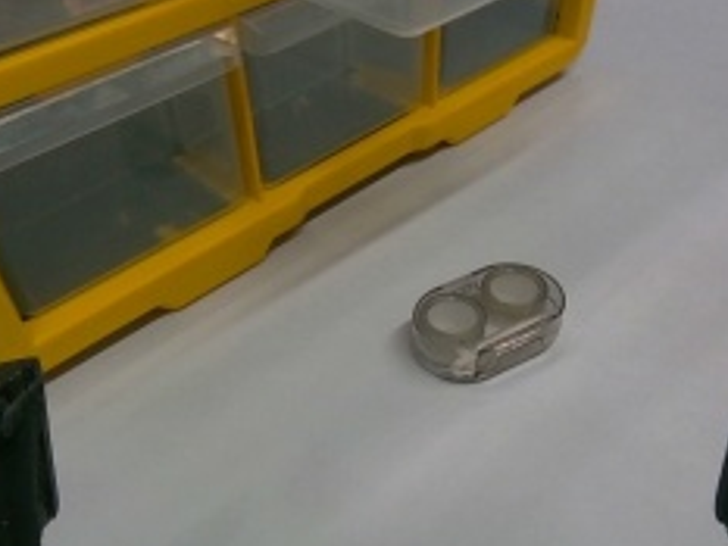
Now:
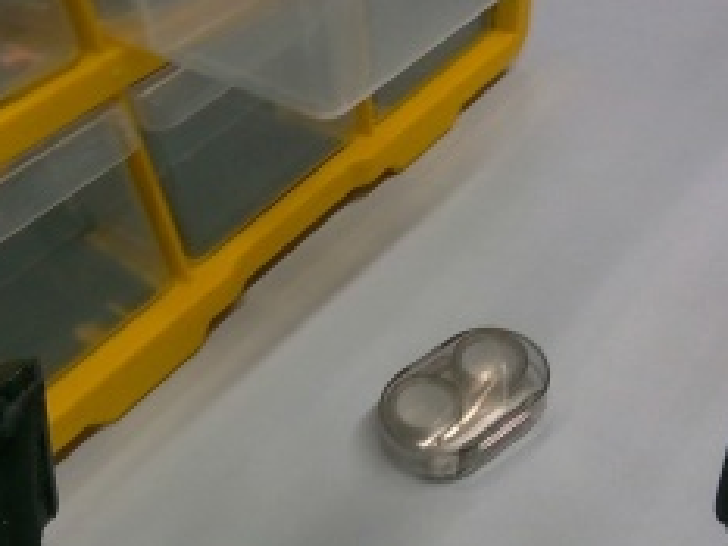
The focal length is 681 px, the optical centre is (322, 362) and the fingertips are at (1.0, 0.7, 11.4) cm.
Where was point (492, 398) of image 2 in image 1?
[512, 317]
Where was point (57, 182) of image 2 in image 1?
[169, 81]
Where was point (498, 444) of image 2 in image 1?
[513, 354]
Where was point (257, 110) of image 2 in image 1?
[338, 78]
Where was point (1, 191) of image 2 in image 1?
[128, 77]
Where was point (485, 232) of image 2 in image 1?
[524, 199]
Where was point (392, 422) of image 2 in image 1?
[422, 327]
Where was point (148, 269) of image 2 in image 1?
[225, 186]
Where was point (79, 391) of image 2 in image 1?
[152, 274]
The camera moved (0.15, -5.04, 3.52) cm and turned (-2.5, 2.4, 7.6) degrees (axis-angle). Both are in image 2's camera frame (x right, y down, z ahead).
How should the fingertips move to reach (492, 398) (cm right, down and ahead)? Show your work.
Same point in image 1: (512, 317)
Lens distortion: small
Without the rotation = (512, 317) rotated by (2.5, -2.4, -7.6) degrees = (473, 265)
Disparity in y = 265 - 398 = -133 px
Pixels from centre = 265 - 362 = -97 px
Depth = (focal length · move down - pixels from centre · move ahead) / disparity = (681 · (-5.04) - (-97) · 3.52) / (-133) = (-3432.24 - (-341.44)) / (-133) = -3090.8 / (-133) = 23.2 cm
Right of the camera = (x - centre x) · depth / focal length = (492 - 322) · 23.2 / 681 = 5.8 cm
Down from the camera = (y - centre y) · depth / focal length = (398 - 362) · 23.2 / 681 = 1.2 cm
Offset = (right, down, depth) - fingertips = (5.8, 1.2, 23.2) - (1.0, 0.7, 11.4) = (4.8, 0.5, 11.8) cm
If I closed now, would that point be between the fingertips? no
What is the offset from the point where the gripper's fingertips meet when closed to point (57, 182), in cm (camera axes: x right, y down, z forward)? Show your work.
Same point in image 1: (169, 81)
Lens distortion: small
Without the rotation = (169, 81) rotated by (2.5, -2.4, -7.6) degrees = (97, 68)
Disparity in y = 68 - 182 = -114 px
Pixels from centre = 68 - 362 = -294 px
Depth = (focal length · move down - pixels from centre · move ahead) / disparity = (681 · (-5.04) - (-294) · 3.52) / (-114) = (-3432.24 - (-1034.88)) / (-114) = -2397.36 / (-114) = 21.0 cm
Right of the camera = (x - centre x) · depth / focal length = (57 - 322) · 21.0 / 681 = -8.2 cm
Down from the camera = (y - centre y) · depth / focal length = (182 - 362) · 21.0 / 681 = -5.6 cm
Offset = (right, down, depth) - fingertips = (-8.2, -5.6, 21.0) - (1.0, 0.7, 11.4) = (-9.2, -6.3, 9.6) cm
If I closed now, would that point be between the fingertips? no
